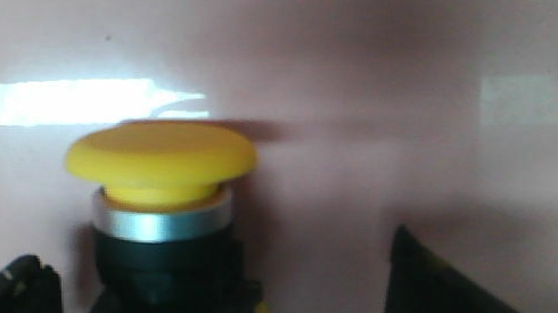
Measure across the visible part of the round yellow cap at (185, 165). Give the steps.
Actual span ≈ 3.8 cm
Endpoints: (66, 165), (254, 165)
Apparent span = 254 - 66 = 188 px
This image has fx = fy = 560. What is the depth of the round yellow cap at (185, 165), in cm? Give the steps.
Distance = focal length × actual span / apparent span = 560 × 3.8 / 188 = 11.3 cm
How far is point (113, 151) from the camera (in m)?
0.108
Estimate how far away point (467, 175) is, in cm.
13.6
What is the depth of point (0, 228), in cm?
14.3
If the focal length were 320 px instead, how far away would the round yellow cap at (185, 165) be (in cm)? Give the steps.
Distance = focal length × actual span / apparent span = 320 × 3.8 / 188 = 6.5 cm
